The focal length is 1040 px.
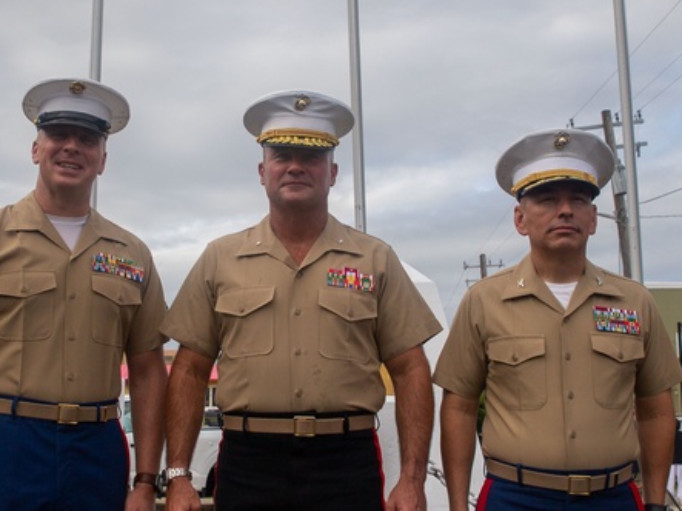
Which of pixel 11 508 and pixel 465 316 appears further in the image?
pixel 465 316

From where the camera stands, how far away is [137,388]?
10.5 feet

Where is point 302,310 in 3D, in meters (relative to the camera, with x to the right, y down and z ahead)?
(-0.12, 0.17, 3.14)

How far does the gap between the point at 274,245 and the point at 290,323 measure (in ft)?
0.95

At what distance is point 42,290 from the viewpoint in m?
3.00

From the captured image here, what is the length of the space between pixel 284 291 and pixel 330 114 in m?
0.59

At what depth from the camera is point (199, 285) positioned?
3285 millimetres

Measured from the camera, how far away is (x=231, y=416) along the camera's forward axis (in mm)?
3067

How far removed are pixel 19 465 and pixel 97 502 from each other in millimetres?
248

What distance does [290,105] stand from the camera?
3.30 meters

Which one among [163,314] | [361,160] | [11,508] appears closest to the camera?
[11,508]

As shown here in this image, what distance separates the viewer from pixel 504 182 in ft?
11.6

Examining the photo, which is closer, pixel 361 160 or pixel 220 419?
pixel 220 419

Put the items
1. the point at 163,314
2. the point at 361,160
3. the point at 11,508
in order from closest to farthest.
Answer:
the point at 11,508 < the point at 163,314 < the point at 361,160

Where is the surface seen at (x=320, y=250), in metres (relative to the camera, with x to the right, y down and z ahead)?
(-0.06, -0.02, 3.26)

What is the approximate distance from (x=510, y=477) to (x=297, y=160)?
1.15m

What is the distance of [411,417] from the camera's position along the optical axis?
3150 millimetres

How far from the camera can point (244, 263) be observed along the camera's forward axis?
326 cm

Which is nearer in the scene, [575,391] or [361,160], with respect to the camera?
[575,391]

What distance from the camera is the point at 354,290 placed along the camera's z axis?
10.5 ft

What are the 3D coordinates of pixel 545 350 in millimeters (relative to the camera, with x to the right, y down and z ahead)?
(614, 285, 3164)

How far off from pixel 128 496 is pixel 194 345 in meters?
0.49

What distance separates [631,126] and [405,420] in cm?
820
